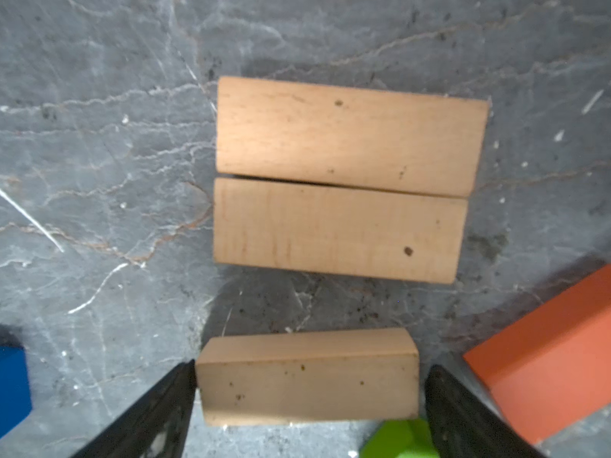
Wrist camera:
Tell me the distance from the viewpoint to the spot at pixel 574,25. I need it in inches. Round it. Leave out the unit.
3
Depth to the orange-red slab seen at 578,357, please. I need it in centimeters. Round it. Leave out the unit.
8
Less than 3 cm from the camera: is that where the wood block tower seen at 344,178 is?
No.
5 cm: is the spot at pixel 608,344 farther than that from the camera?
Yes.
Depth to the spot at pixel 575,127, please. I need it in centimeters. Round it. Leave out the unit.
8
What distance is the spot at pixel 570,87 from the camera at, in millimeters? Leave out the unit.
79
